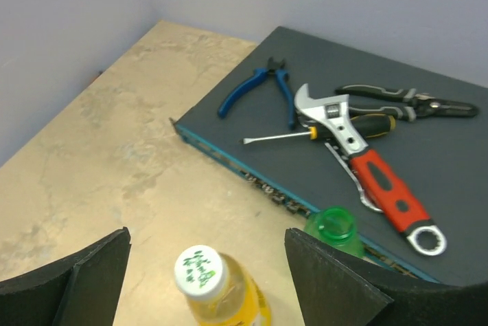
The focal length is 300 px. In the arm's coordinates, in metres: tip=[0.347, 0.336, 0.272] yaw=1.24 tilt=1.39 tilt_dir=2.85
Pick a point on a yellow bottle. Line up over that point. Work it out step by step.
Yellow bottle: pixel (228, 298)
Spot straight below the gripper: (218, 260)
Error right in the image: about 0.001 m
Error up in the image: about -0.015 m
Image right, in the arm's axes = (cos(yaw), sin(yaw)) = (cos(1.24), sin(1.24)) = (0.325, 0.946)
Image up, in the arm's axes = (-sin(yaw), cos(yaw)) = (-0.946, 0.325)
Move = error right * image right + error up * image up = 0.001 * (0.325, 0.946) + (-0.015) * (-0.946, 0.325) = (0.015, -0.004) m
New position = tip + move = (0.347, 0.336) + (0.015, -0.004) = (0.362, 0.332) m
Length of the move = sqrt(0.015^2 + (-0.004)^2) = 0.016 m
Lined up to begin with (within 0.02 m)? 0.016 < 0.02, so yes
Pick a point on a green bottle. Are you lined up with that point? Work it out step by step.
Green bottle: pixel (333, 226)
Spot straight below the gripper: (218, 260)
Error right in the image: about 0.082 m
Error up in the image: about 0.044 m
Image right, in the arm's axes = (cos(yaw), sin(yaw)) = (cos(1.24), sin(1.24)) = (0.325, 0.946)
Image up, in the arm's axes = (-sin(yaw), cos(yaw)) = (-0.946, 0.325)
Move = error right * image right + error up * image up = 0.082 * (0.325, 0.946) + 0.044 * (-0.946, 0.325) = (-0.015, 0.092) m
New position = tip + move = (0.347, 0.336) + (-0.015, 0.092) = (0.332, 0.428) m
Length of the move = sqrt((-0.015)^2 + 0.092^2) = 0.093 m
Lined up (within 0.02 m)? 0.093 >= 0.02, so no
